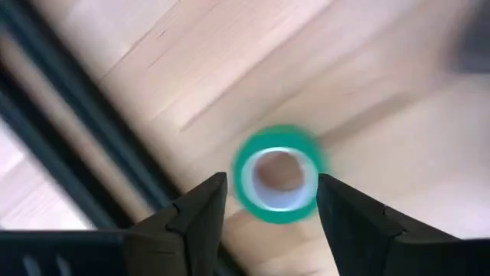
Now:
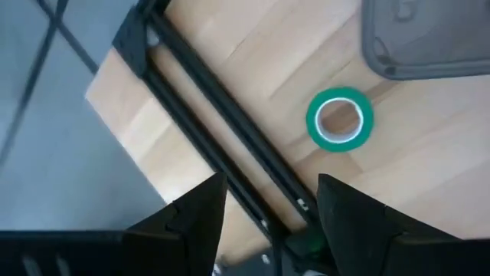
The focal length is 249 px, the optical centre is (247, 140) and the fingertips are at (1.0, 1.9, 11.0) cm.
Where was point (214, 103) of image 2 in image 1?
[92, 129]
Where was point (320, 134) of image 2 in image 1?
[251, 196]
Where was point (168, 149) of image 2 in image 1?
[20, 194]
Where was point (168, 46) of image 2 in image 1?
[11, 30]
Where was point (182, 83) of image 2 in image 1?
[44, 95]
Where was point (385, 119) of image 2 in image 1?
[347, 177]
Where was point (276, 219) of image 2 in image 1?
out of view
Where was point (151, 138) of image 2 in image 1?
out of view
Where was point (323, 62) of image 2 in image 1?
[262, 87]
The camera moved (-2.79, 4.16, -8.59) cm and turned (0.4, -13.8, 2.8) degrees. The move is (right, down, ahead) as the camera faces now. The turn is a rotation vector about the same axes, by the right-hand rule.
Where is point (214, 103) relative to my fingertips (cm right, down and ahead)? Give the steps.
In image 1: (92, 129)
Lens distortion: small
With the camera's turn undone = (92, 129) rotated by (-0.4, 13.8, -2.8) degrees = (165, 137)
Disparity in x = 165 - 214 = -49 px
Pixels from centre = 165 - 247 = -82 px
Depth = (focal length * move right - pixels from centre * move ahead) / disparity = (249 * (-2.79) - (-82) * (-8.59)) / (-49) = (-694.71 - 704.38) / (-49) = -1399.09 / (-49) = 28.6 cm
Right of the camera = (x - centre x) * depth / focal length = (214 - 247) * 28.6 / 249 = -3.8 cm
Down from the camera = (y - centre y) * depth / focal length = (103 - 140) * 28.6 / 249 = -4.2 cm
Offset = (right, down, depth) - fingertips = (-3.8, -4.2, 28.6) - (1.0, 1.9, 11.0) = (-4.8, -6.1, 17.6) cm
Is that point where the fingertips would close? no
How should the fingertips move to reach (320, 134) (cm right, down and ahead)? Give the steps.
In image 1: (251, 196)
Lens distortion: small
With the camera's turn undone = (251, 196) rotated by (-0.4, 13.8, -2.8) degrees = (315, 198)
Disparity in y = 198 - 134 = 64 px
Pixels from centre = 198 - 140 = 58 px
Depth = (focal length * move down - pixels from centre * move ahead) / disparity = (249 * 4.16 - 58 * (-8.59)) / 64 = (1035.84 - (-498.22)) / 64 = 1534.06 / 64 = 24.0 cm
Right of the camera = (x - centre x) * depth / focal length = (320 - 247) * 24.0 / 249 = 7.0 cm
Down from the camera = (y - centre y) * depth / focal length = (134 - 140) * 24.0 / 249 = -0.6 cm
Offset = (right, down, depth) - fingertips = (7.0, -0.6, 24.0) - (1.0, 1.9, 11.0) = (6.0, -2.5, 13.0) cm
Is that point where the fingertips would close? no
